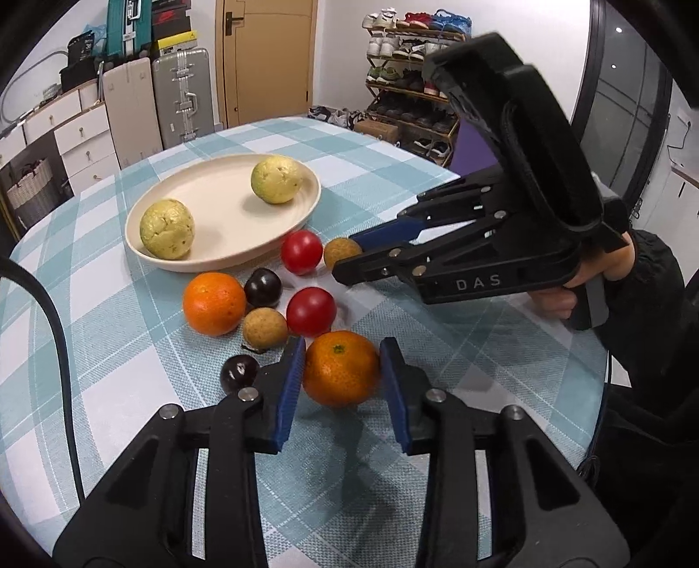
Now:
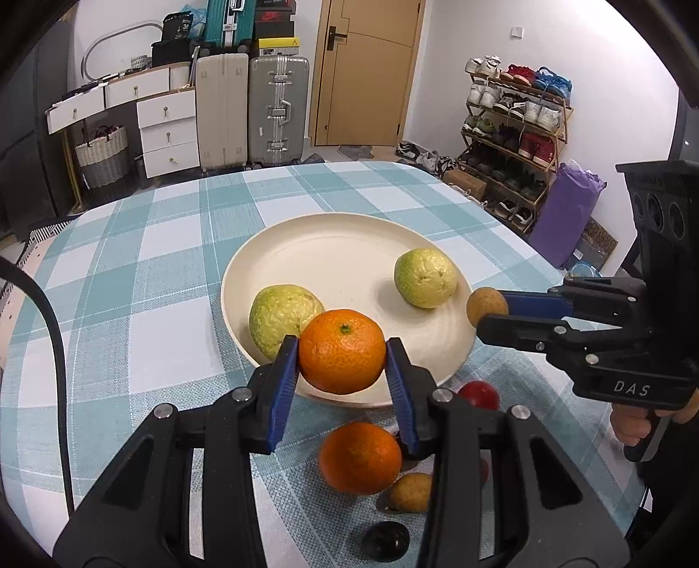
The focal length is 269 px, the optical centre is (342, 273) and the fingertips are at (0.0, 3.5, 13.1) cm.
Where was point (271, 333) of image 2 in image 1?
[150, 229]
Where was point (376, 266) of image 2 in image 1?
[243, 187]
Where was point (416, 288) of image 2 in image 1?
[264, 185]
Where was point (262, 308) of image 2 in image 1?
[145, 217]
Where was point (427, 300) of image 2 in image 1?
[276, 192]
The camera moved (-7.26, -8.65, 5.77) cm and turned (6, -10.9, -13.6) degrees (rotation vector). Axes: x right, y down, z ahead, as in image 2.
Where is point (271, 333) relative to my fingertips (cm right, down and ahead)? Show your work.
Same point in image 1: (150, 229)
Lens distortion: too large to triangulate
Depth ~ 15.8 cm
Right of the camera ~ -4.3 cm
Down from the camera ~ 3.6 cm
Offset = (right, down, depth) - fingertips = (-4.3, 3.6, 15.8) - (0.0, 3.5, 13.1) = (-4.3, 0.1, 2.7) cm
Between the fingers? no
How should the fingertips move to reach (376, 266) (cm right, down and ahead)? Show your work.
Same point in image 1: (243, 187)
Lens distortion: too large to triangulate
Depth ~ 28.4 cm
Right of the camera = (x - centre x) * depth / focal length = (376 - 342) * 28.4 / 269 = 3.6 cm
Down from the camera = (y - centre y) * depth / focal length = (266 - 273) * 28.4 / 269 = -0.7 cm
Offset = (right, down, depth) - fingertips = (3.6, -0.7, 28.4) - (0.0, 3.5, 13.1) = (3.6, -4.2, 15.3) cm
Between the fingers? no
